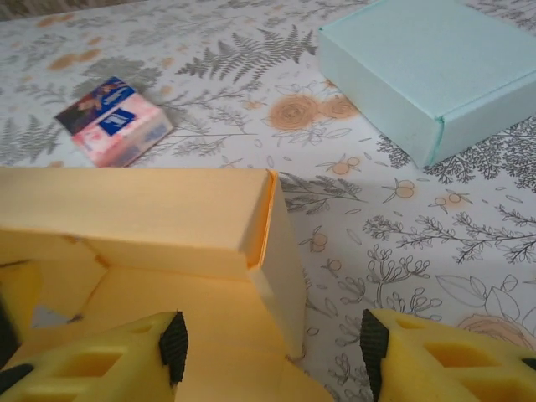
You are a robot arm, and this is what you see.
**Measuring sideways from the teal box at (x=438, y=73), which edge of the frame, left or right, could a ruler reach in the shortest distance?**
right

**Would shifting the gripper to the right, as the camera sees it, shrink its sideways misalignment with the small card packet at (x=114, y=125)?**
no

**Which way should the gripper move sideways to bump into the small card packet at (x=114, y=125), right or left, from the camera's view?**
left

